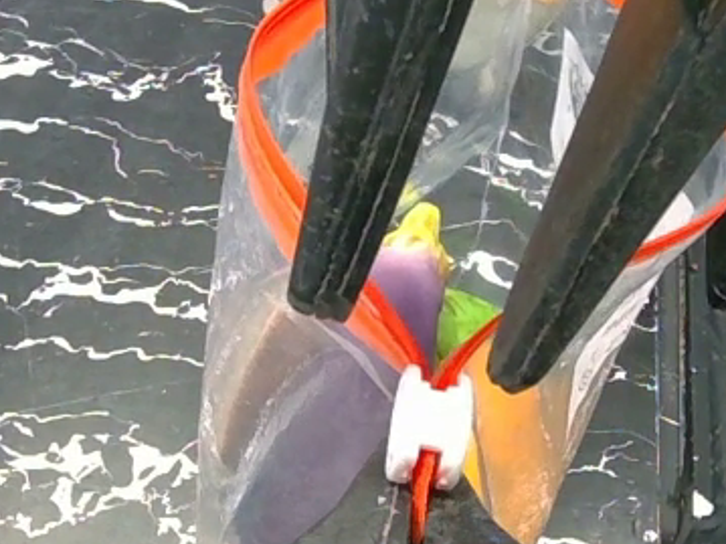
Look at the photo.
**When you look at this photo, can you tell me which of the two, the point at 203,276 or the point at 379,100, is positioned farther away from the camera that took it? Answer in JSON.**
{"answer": "point at 203,276"}

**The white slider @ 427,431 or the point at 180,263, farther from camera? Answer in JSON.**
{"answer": "point at 180,263"}

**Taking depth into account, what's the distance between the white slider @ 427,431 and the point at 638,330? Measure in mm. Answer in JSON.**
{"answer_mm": 382}

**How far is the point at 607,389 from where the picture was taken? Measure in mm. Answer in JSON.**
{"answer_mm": 439}

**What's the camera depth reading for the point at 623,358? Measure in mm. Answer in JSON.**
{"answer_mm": 453}

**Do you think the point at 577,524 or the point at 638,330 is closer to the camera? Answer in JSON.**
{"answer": "point at 577,524"}

